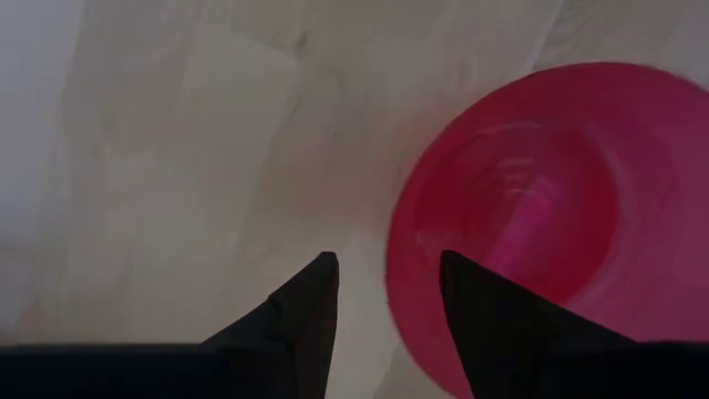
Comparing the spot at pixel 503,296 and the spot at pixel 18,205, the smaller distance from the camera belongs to the spot at pixel 503,296.
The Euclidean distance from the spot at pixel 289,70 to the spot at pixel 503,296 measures 11.2 cm.
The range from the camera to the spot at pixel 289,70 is 14.0 cm.
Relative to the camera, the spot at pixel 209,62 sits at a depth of 14.0 cm.
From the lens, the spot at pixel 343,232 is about 15.5 cm away.
